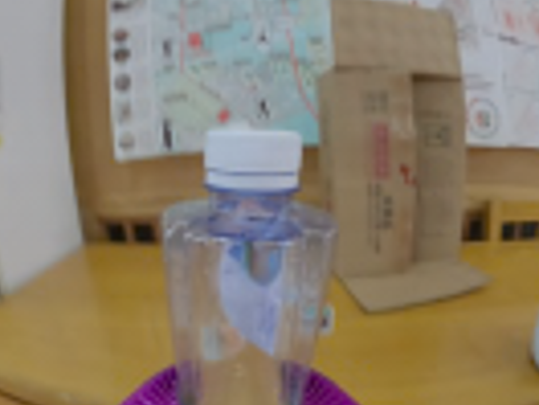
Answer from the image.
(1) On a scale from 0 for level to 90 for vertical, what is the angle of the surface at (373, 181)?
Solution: 89 deg
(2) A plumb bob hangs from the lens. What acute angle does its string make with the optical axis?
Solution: 78 deg
